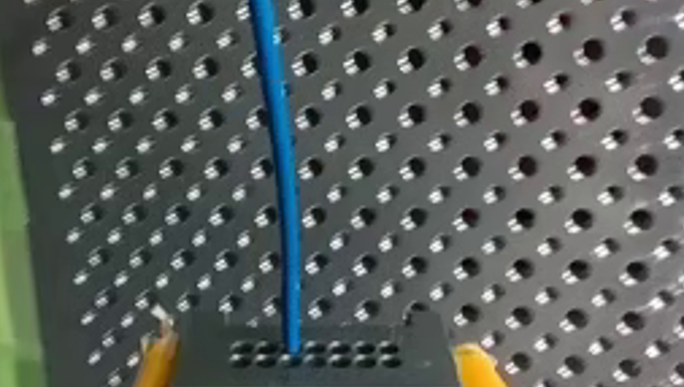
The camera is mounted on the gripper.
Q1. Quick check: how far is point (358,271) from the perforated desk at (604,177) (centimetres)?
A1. roughly 10.0 centimetres

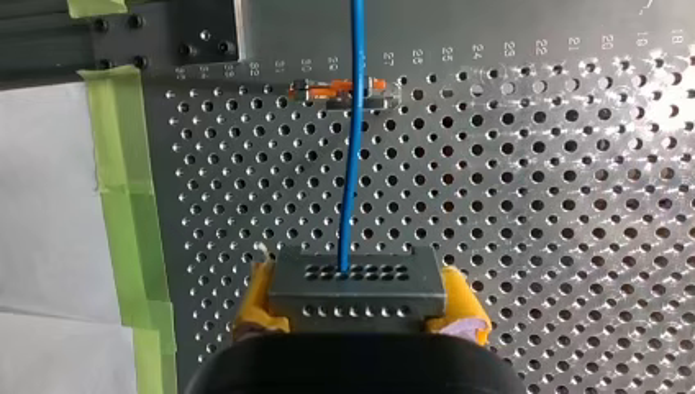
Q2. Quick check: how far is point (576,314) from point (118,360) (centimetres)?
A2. roughly 38.7 centimetres

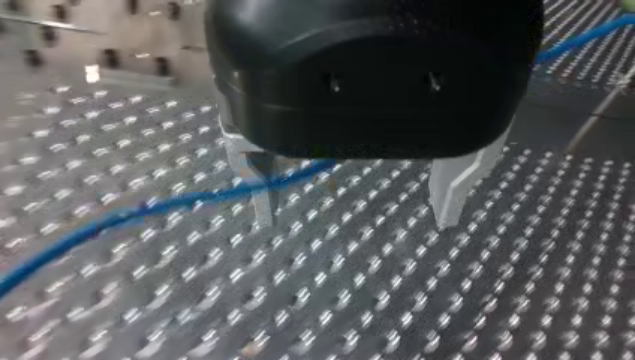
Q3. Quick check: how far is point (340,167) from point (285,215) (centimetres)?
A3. roughly 5.7 centimetres

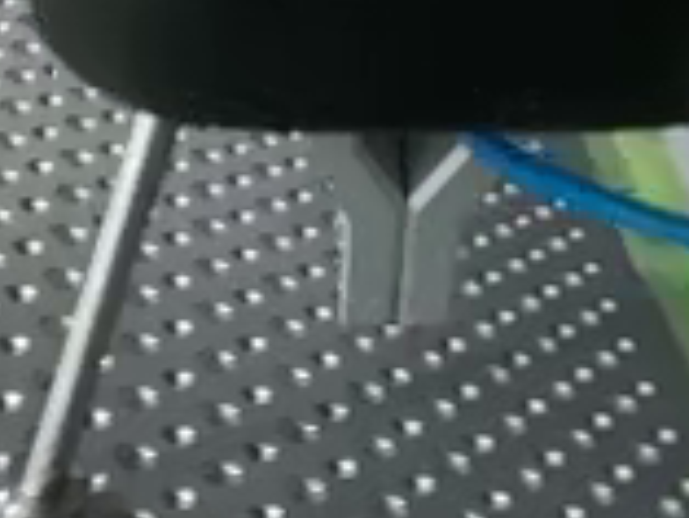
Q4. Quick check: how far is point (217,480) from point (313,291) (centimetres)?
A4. roughly 8.3 centimetres

